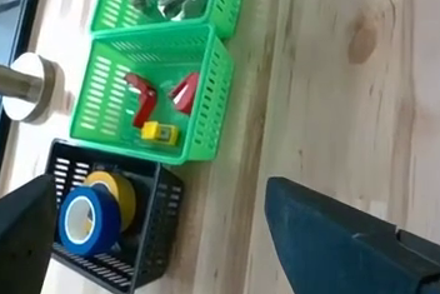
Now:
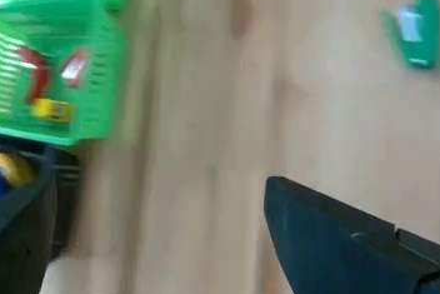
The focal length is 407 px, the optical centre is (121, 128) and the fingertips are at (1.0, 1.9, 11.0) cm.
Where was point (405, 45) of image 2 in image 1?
out of view
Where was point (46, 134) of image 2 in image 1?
[154, 153]
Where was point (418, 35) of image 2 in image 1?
out of view
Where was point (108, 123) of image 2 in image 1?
[215, 146]
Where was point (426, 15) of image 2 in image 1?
out of view
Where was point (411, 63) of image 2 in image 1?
out of view
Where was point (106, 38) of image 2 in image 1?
[217, 64]
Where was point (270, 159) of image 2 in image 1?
[395, 186]
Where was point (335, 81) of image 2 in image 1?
out of view
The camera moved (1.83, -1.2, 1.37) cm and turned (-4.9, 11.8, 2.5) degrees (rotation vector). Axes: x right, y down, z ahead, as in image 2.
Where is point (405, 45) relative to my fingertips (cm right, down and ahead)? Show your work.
In image 1: out of view, so can't triangulate
Estimated depth ≈ 22.0 cm
Right of the camera ≈ 15.6 cm
Down from the camera ≈ -4.6 cm
Offset = (right, down, depth) - fingertips = (15.6, -4.6, 22.0) - (1.0, 1.9, 11.0) = (14.6, -6.5, 11.0) cm
Between the fingers? no
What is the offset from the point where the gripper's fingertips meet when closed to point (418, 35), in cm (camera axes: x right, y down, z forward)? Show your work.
In image 1: out of view, so can't triangulate
Estimated depth ≈ 21.7 cm
Right of the camera ≈ 16.1 cm
Down from the camera ≈ -5.0 cm
Offset = (right, down, depth) - fingertips = (16.1, -5.0, 21.7) - (1.0, 1.9, 11.0) = (15.1, -6.9, 10.7) cm
Between the fingers? no
